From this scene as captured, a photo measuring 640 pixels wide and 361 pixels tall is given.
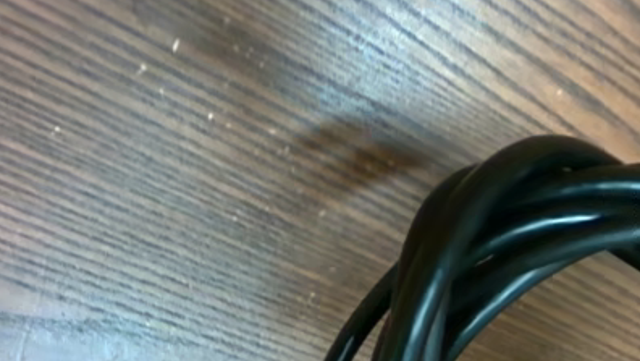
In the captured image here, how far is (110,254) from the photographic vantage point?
0.517 feet

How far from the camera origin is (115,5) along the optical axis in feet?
0.477

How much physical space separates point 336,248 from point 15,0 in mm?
103

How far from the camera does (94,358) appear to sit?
6.41 inches

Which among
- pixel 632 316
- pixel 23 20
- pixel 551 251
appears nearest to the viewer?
pixel 551 251

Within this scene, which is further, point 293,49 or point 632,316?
point 632,316

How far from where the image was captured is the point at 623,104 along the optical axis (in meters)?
0.161

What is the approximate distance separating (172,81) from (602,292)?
0.157 meters

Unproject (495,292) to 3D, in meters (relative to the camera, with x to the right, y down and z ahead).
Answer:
(0.028, 0.018, 0.079)

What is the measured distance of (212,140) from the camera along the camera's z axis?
154 mm

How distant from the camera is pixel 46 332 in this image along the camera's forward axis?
16.0 cm

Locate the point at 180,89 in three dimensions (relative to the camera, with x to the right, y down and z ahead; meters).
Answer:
(-0.037, -0.024, 0.150)

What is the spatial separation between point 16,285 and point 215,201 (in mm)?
59

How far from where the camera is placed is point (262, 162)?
0.511ft

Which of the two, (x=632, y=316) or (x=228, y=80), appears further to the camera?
(x=632, y=316)

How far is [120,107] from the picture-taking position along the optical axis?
150 mm

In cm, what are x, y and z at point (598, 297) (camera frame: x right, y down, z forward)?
(10.0, 4.2, 17.5)

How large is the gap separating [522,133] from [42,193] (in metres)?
0.139

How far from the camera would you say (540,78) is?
0.158 meters

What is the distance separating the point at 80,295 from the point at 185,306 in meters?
0.028

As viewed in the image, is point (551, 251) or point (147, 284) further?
point (147, 284)

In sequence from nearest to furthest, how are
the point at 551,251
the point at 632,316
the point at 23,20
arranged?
the point at 551,251
the point at 23,20
the point at 632,316

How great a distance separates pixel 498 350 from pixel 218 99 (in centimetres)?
12.4
